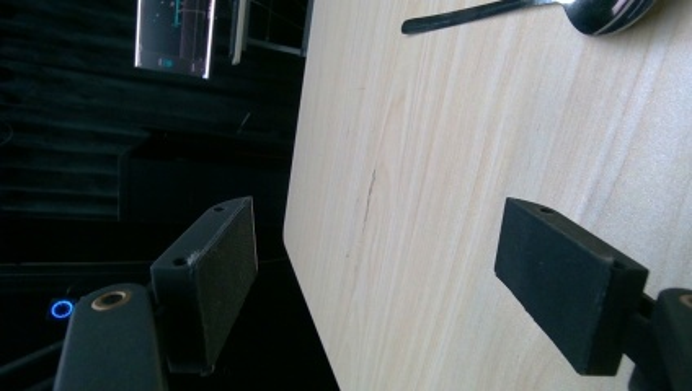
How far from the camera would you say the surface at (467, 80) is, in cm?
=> 18.8cm
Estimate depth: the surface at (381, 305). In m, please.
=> 0.263m
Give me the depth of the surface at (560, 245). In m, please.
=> 0.076m
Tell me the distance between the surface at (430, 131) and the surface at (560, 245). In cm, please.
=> 15.2cm
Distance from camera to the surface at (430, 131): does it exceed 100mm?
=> yes
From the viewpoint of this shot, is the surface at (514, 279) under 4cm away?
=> no
